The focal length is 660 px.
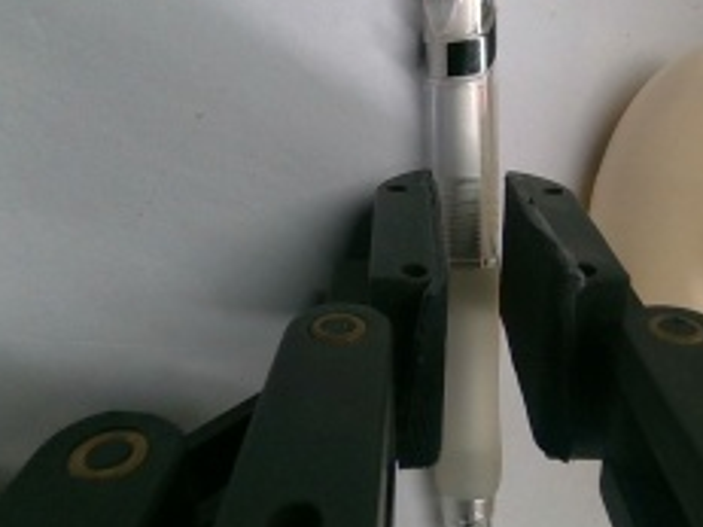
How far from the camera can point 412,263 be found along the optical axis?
76 millimetres

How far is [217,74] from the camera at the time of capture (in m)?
0.085

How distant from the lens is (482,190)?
9.5 centimetres

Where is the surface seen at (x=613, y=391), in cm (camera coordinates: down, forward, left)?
(1.5, 7.5, -3.1)

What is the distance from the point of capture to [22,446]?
0.249 ft

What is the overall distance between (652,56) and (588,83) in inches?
1.08

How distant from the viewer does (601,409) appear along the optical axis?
78 mm

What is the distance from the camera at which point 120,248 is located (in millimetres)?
80

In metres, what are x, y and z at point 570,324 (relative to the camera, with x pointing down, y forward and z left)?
(0.007, 0.075, -0.026)

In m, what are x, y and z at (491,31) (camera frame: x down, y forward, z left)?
(-0.034, 0.092, -0.020)

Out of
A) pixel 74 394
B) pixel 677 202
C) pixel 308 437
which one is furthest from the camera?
pixel 677 202

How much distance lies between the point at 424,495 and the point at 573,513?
2.21 inches

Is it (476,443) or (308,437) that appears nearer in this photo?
(308,437)

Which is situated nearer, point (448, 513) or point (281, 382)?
point (281, 382)

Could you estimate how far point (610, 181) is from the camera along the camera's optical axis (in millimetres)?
122

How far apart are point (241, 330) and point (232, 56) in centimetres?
3.6

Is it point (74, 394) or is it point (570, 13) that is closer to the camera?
point (74, 394)

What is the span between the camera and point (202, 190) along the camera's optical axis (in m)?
0.085

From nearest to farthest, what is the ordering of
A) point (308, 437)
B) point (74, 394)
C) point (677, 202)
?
point (308, 437), point (74, 394), point (677, 202)

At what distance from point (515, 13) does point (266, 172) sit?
0.060 meters

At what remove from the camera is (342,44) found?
0.095 metres

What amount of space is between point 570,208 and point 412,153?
23 mm
